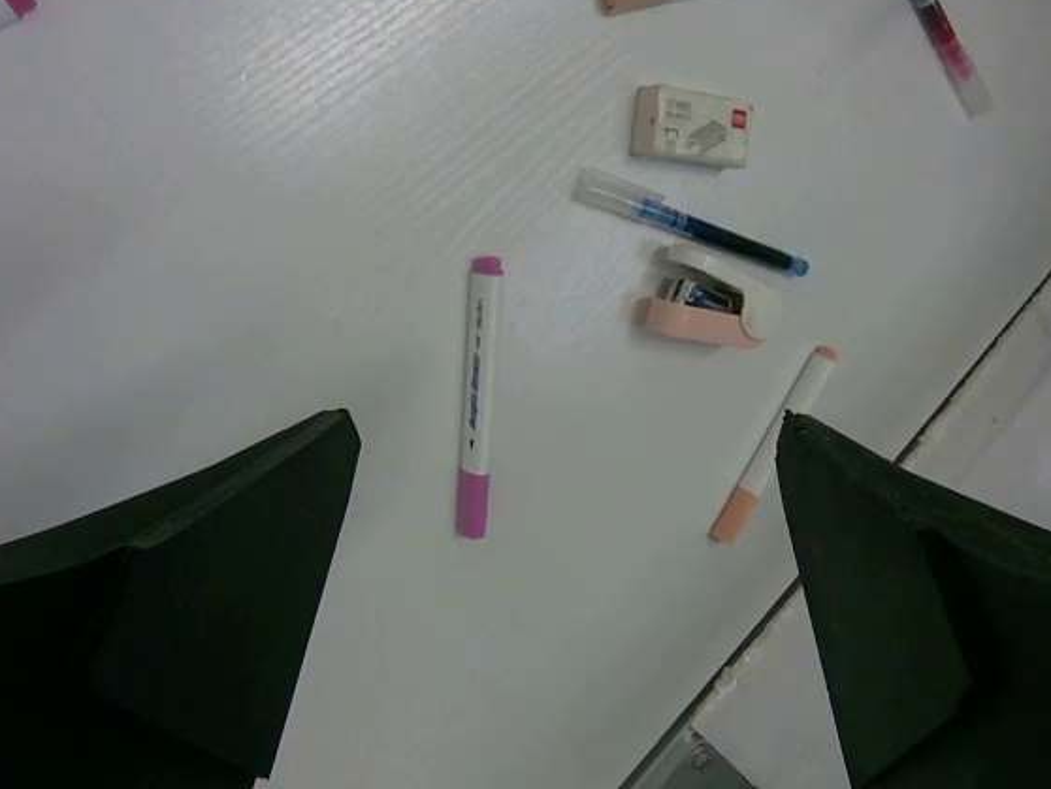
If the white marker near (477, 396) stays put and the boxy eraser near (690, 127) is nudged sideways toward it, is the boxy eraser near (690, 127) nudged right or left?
left
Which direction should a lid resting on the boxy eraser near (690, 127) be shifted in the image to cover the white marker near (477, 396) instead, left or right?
left
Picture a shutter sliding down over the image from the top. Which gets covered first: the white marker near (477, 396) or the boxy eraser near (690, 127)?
the boxy eraser
